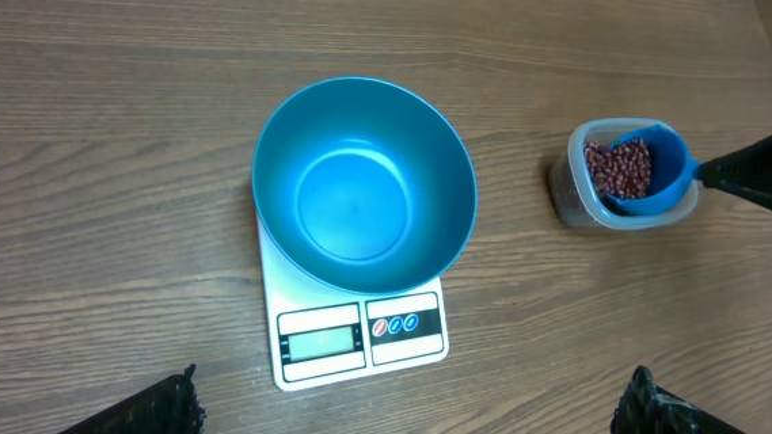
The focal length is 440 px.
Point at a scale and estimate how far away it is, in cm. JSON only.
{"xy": [348, 337], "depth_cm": 36.7}
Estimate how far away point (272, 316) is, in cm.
34.9
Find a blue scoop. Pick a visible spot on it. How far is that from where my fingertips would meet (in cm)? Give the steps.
Where the fingertips would meet: at (412, 401), depth ≈ 9.5 cm
Blue scoop: at (673, 174), depth ≈ 44.6 cm
Ahead = object depth − fingertip depth = 44.6 − 9.5 = 35.1 cm
Right of the fingertips ≈ 26.3 cm
Down from the fingertips ≈ -10.6 cm
Distance = √(ahead² + right² + down²) = √(35.1² + 26.3² + (-10.6)²) = 45.1 cm
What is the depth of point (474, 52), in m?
0.52
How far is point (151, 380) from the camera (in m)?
0.33
